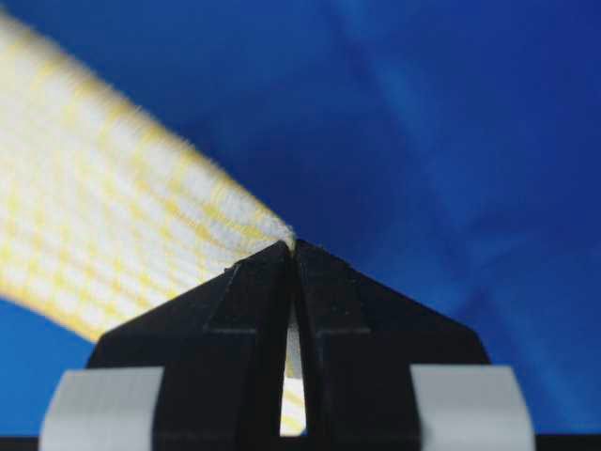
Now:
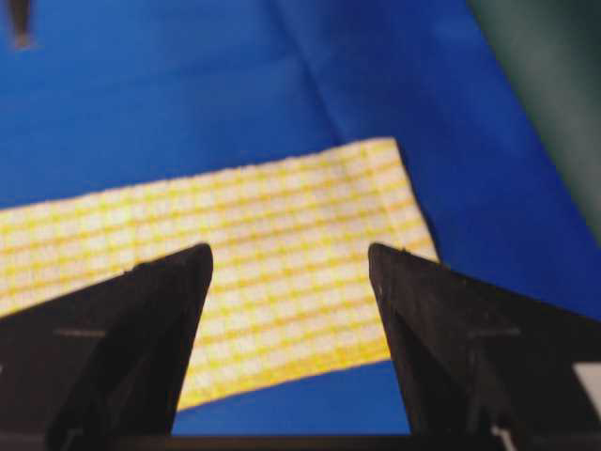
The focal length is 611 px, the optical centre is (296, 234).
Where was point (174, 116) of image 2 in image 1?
out of view
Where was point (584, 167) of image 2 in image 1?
out of view
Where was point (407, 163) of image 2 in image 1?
out of view
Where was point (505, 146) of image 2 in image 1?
out of view
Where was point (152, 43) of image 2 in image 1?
out of view
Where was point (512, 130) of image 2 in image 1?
out of view
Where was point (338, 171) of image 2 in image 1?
out of view
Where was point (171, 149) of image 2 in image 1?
out of view
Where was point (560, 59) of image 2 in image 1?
out of view
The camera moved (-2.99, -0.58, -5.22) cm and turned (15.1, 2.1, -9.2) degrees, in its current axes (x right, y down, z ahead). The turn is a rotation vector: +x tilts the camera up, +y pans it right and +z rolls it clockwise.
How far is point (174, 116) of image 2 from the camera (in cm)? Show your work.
Match in image 1: out of view, so can't triangulate
Depth by eye ≈ 40.3 cm
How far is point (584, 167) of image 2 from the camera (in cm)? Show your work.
Match in image 1: out of view, so can't triangulate
Depth by eye ≈ 39.1 cm
